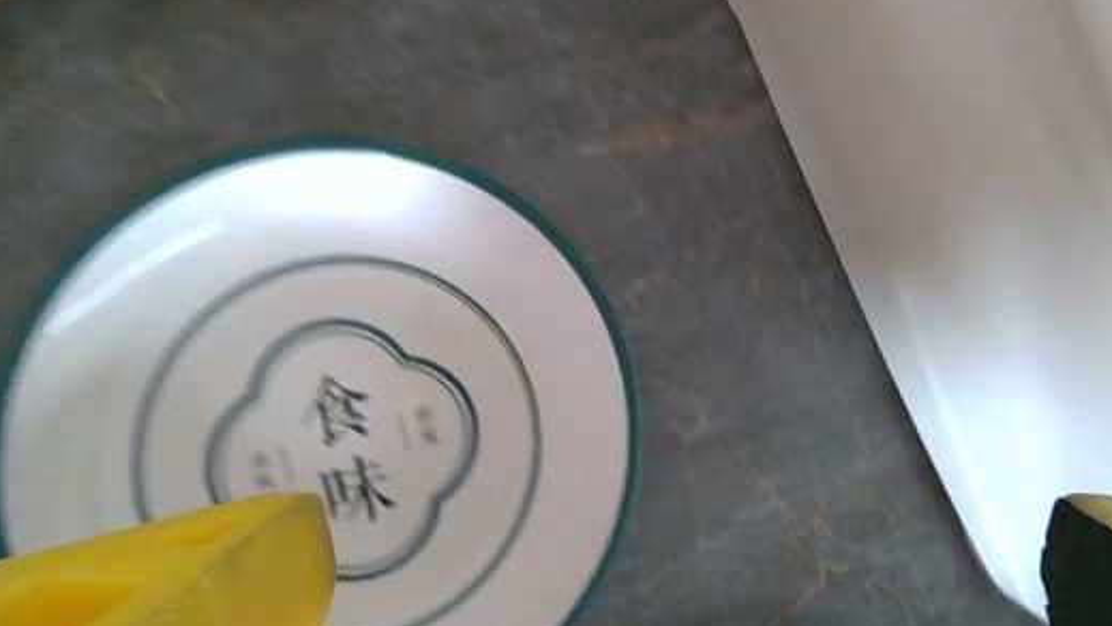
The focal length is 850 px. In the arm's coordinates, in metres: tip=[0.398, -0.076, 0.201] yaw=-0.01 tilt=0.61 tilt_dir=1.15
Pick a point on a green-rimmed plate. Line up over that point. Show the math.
Green-rimmed plate: pixel (313, 421)
Where the gripper would land: (532, 398)
Offset right in the picture: about -0.066 m
Offset up in the picture: about -0.005 m
Picture right, in the arm's axes = (cos(yaw), sin(yaw)) = (cos(-0.01), sin(-0.01)) = (1.000, -0.010)
Picture up, in the arm's axes = (-sin(yaw), cos(yaw)) = (0.010, 1.000)
Move = offset right * picture right + offset up * picture up = -0.066 * (1.000, -0.010) + (-0.005) * (0.010, 1.000) = (-0.066, -0.004) m
New position = tip + move = (0.398, -0.076) + (-0.066, -0.004) = (0.332, -0.080) m
Length of the move = sqrt((-0.066)^2 + (-0.004)^2) = 0.066 m
Lined up to begin with (within 0.02 m)? 0.066 >= 0.02, so no
